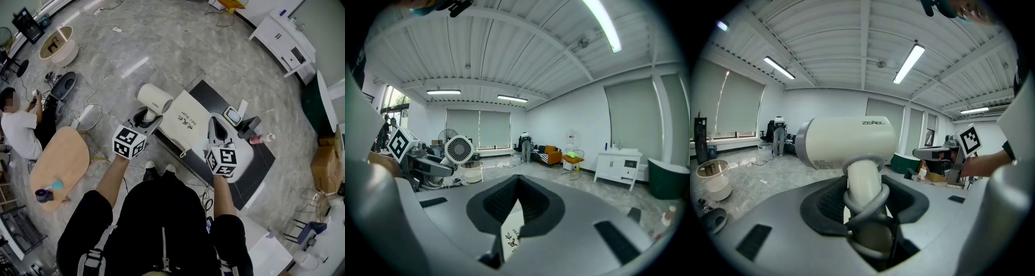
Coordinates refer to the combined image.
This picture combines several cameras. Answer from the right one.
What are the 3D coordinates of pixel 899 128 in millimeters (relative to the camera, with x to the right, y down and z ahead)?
(1473, -323, 3064)

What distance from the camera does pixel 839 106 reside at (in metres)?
2.816

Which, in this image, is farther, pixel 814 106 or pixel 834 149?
pixel 814 106

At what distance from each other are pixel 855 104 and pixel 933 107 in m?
3.297

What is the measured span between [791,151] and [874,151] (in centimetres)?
322.4

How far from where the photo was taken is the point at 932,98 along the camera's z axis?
2.350 metres

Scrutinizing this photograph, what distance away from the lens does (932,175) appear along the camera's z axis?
1919mm

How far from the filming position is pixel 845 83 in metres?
2.559

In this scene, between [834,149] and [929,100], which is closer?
[834,149]

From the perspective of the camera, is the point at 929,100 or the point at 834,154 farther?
the point at 929,100

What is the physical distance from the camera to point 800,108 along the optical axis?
2.748 meters

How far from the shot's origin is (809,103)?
2.754 m

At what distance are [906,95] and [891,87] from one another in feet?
2.282

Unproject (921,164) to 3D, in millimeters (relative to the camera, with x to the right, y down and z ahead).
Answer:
(2056, 951, 2416)

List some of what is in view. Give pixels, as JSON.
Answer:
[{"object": "white ribbed ceiling", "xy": [862, 49]}]

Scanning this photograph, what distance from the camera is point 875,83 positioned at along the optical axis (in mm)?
2427

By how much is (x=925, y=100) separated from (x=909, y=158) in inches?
96.97

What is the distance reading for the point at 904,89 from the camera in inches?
94.93
